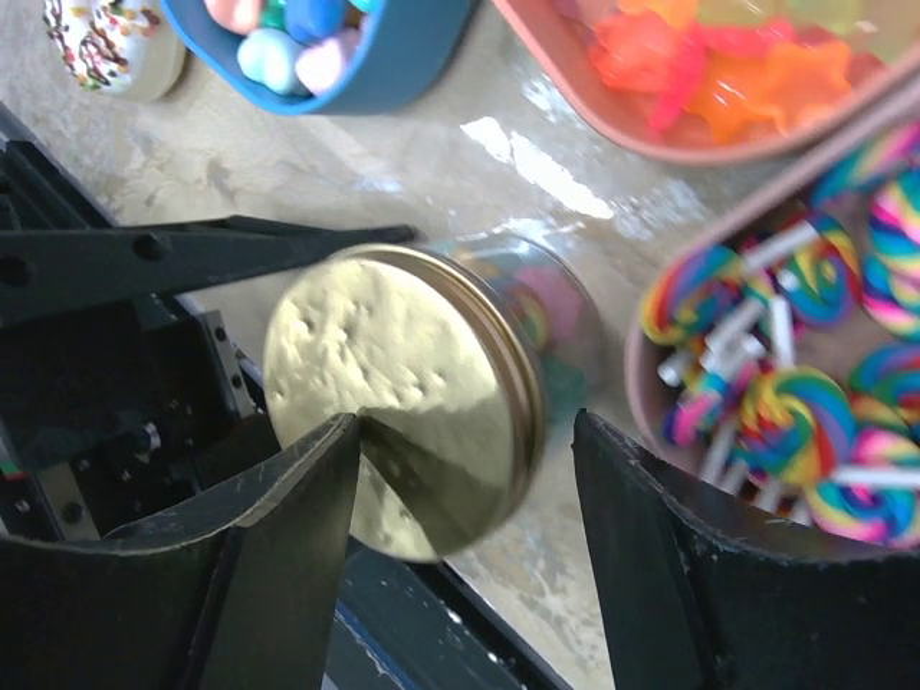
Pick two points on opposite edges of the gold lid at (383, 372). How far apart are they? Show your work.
Physical size ≈ 7.8 cm
Edge pixels: (305, 273), (500, 520)
Size in pixels = √((500 − 305)² + (520 − 273)²) = 315 px
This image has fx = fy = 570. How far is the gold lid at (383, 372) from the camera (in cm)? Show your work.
Depth = focal length × physical size / size in pixels = 570 × 7.8 / 315 = 14.1 cm
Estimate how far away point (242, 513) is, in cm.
7.9
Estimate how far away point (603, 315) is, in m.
0.17
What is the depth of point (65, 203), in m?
0.32
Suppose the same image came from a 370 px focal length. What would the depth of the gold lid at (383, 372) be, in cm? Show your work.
Depth = focal length × physical size / size in pixels = 370 × 7.8 / 315 = 9.2 cm
